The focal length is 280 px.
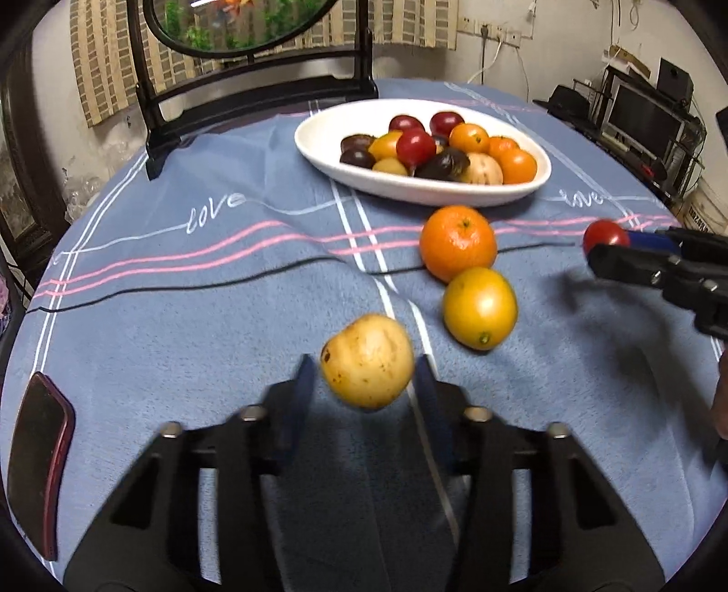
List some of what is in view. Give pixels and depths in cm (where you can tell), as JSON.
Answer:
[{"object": "thin black cable", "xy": [175, 288]}, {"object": "mandarin", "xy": [457, 242], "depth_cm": 13.7}, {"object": "yellow-orange fruit", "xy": [480, 308], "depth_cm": 11.2}, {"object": "red case", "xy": [39, 456]}, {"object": "pale yellow speckled fruit", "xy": [369, 360], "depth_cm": 9.9}, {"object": "white oval dish", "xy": [328, 150]}]

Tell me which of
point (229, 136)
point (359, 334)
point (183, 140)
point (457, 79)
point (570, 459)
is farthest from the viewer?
point (457, 79)

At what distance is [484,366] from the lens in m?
0.13

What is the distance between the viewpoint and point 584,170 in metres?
0.26

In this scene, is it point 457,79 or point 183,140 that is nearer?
point 183,140

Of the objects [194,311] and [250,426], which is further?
[194,311]

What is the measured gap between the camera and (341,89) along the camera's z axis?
35.1 centimetres

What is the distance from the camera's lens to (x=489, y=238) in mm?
140

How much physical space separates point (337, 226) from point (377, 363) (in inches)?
4.60

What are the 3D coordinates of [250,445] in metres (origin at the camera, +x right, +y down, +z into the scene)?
(-0.031, 0.042, 0.063)

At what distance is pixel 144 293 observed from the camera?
0.499 ft

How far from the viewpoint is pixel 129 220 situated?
0.21 metres

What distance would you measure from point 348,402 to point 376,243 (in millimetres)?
105

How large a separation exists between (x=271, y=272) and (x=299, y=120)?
299 millimetres

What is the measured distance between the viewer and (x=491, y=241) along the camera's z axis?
0.14 m

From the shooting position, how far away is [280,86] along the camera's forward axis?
327 mm

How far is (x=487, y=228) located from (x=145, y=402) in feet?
0.70

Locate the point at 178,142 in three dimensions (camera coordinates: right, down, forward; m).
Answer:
(-0.301, -0.237, 0.334)
